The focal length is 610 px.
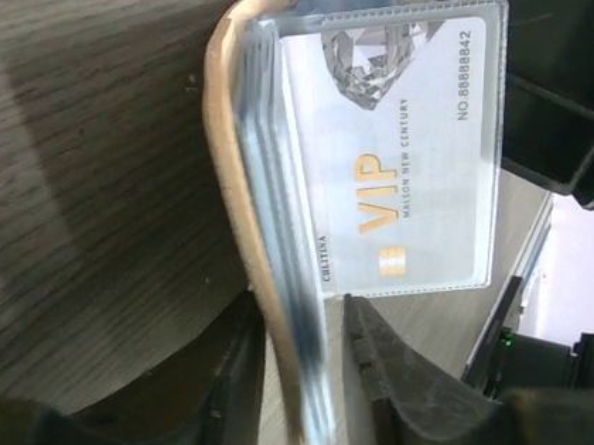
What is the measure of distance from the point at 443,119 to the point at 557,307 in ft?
2.525

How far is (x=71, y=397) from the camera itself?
0.129 m

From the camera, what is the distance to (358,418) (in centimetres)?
10.6

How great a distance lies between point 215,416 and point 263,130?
6.3 centimetres

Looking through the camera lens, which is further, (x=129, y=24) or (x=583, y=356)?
(x=583, y=356)

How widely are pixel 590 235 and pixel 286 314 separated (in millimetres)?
731

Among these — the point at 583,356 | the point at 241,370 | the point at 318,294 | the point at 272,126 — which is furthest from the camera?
the point at 583,356

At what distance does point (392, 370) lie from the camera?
91 mm

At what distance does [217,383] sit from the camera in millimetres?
88

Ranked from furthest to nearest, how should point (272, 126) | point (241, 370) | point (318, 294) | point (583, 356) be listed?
point (583, 356), point (318, 294), point (272, 126), point (241, 370)

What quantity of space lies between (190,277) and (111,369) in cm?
3.1

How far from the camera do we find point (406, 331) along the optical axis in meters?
0.325

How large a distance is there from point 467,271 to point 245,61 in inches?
3.09

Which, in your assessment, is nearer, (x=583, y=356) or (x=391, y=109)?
(x=391, y=109)

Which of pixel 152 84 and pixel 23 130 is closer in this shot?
pixel 23 130

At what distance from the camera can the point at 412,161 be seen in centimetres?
14.5

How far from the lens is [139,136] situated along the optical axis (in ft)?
0.440

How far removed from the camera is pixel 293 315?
0.135m

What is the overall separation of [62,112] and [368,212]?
7.4cm

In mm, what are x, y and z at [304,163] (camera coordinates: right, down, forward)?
(2, -14, 143)

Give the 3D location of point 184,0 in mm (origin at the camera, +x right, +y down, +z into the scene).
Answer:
(-25, -50, 139)

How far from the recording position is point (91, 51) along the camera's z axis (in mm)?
119

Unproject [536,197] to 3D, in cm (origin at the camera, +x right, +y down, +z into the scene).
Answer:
(25.6, -2.7, 64.4)
